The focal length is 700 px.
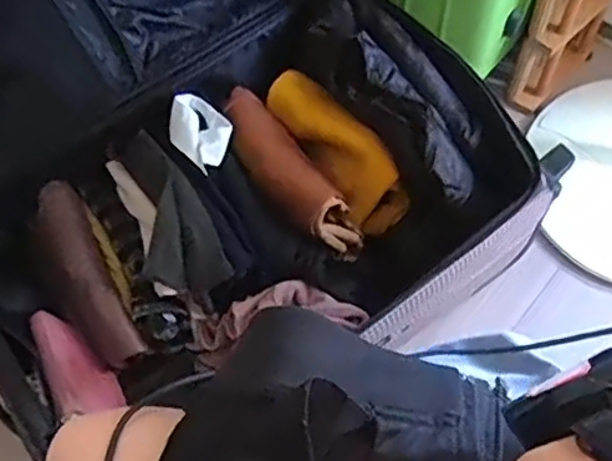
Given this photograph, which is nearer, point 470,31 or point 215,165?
point 215,165

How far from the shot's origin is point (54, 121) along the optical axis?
0.96 metres

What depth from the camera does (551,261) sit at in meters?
1.06

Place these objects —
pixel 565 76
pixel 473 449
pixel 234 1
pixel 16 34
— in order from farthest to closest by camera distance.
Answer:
pixel 565 76 > pixel 234 1 > pixel 16 34 > pixel 473 449

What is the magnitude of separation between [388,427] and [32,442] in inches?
21.49

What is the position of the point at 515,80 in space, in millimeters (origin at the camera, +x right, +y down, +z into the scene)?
(329, -236, 1100)

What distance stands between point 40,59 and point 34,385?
0.41 metres

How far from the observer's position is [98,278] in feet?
3.10

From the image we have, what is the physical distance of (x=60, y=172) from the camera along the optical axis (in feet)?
3.25

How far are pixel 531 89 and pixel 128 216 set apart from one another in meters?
0.65

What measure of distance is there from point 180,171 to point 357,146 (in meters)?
0.24

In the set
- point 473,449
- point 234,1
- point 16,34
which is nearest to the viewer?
point 473,449

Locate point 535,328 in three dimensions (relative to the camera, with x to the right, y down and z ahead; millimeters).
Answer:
(353, 150, 1068)

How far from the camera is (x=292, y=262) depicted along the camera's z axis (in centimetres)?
90.6

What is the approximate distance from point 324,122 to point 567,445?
687mm

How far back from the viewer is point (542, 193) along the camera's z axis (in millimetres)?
879

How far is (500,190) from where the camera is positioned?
0.84 metres

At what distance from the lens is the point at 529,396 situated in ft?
1.23

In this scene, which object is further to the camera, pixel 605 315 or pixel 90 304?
pixel 605 315

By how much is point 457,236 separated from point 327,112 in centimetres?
24.5

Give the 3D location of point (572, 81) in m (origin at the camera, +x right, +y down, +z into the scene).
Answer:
(0.482, -0.269, 1.264)

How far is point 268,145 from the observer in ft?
3.14

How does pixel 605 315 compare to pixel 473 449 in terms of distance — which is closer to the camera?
pixel 473 449
